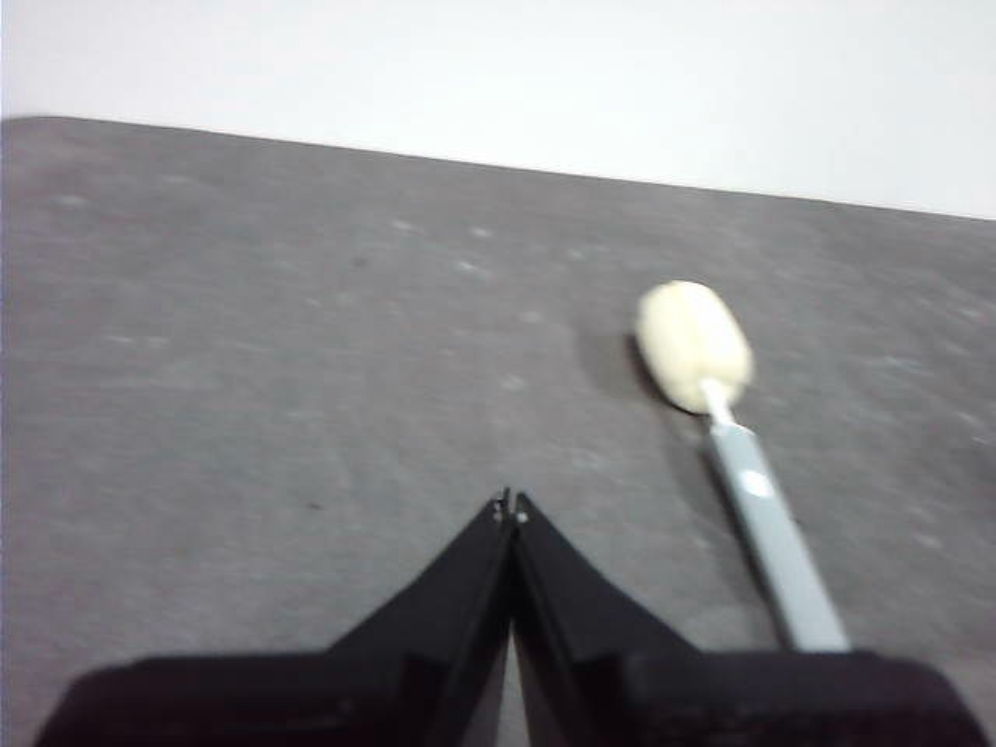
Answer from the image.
<question>What is the lateral distance, with direction, from the gripper tips to the brush at [732, 438]?
A: right: 11 centimeters B: left: 11 centimeters</question>
<answer>A</answer>
<question>From this vantage point, how far off is the brush at [732, 438]?
A: 54 centimeters B: 86 centimeters C: 34 centimeters D: 136 centimeters</question>
<answer>C</answer>
